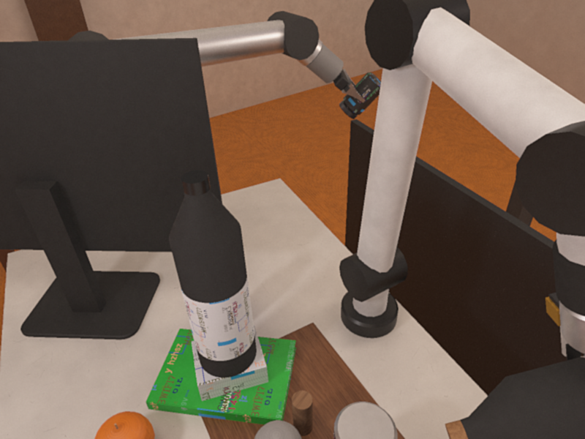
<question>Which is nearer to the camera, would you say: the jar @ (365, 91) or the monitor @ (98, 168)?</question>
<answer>The monitor.</answer>
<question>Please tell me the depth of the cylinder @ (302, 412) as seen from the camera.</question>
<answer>23.0 inches.</answer>
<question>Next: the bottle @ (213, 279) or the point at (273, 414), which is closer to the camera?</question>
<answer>The bottle @ (213, 279).</answer>
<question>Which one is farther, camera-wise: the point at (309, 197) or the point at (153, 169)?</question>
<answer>The point at (309, 197).</answer>
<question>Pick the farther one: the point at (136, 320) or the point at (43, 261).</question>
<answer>The point at (43, 261).</answer>
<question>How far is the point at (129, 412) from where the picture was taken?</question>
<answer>23.4 inches.</answer>
